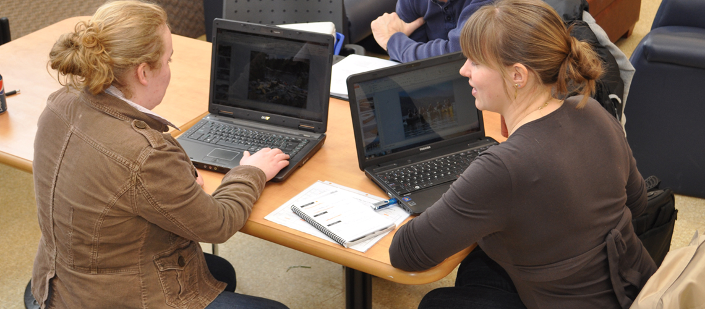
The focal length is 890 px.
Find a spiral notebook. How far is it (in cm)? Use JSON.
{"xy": [342, 218], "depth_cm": 214.3}
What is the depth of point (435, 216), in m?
1.950
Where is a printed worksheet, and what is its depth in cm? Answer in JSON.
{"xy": [325, 190], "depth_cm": 225.5}
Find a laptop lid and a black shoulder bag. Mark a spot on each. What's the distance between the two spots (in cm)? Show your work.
Laptop lid: at (412, 110), depth ≈ 233.8 cm
Black shoulder bag: at (656, 220), depth ≈ 243.8 cm
Offset across the image ≈ 73.5 cm
Depth offset = 243.8 - 233.8 = 10.0 cm
Straight-line distance = √(offset across the image² + depth offset²) = √(73.5² + 10.0²) = 74.2 cm
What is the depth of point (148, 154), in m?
1.948
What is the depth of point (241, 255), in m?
3.213
